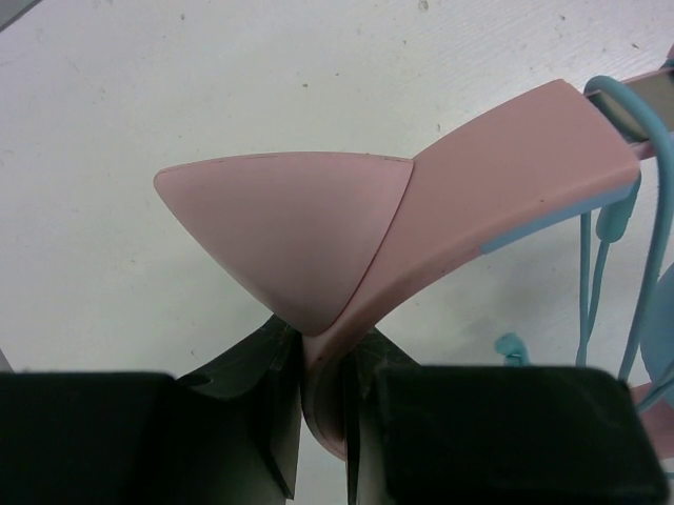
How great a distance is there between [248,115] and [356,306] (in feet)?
0.89

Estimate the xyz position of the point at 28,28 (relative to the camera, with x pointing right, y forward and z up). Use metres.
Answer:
(-0.250, 0.327, 0.184)

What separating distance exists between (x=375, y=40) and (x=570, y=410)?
1.007 feet

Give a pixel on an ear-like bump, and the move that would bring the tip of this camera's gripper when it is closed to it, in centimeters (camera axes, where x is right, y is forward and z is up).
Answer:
(285,237), offset (-0.5, -6.7, 2.1)

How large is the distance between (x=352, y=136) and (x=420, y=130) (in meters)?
0.05

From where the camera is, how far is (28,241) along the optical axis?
358mm

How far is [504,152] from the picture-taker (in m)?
0.07

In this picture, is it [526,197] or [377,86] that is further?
[377,86]

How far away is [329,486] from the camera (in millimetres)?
349

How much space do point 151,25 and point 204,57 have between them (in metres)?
0.05

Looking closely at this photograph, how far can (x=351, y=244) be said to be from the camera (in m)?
0.08

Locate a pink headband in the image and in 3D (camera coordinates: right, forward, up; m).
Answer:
(495,179), at (0.026, 0.069, 0.013)

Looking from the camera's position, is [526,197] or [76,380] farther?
[526,197]

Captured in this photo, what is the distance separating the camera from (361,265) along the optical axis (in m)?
0.08

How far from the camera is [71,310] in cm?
36.3

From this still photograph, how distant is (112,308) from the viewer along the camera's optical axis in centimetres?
35.6

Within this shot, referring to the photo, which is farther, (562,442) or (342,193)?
(342,193)

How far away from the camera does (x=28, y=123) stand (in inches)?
13.39

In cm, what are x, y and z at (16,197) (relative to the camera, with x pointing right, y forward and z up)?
(-28.1, 35.3, 5.3)
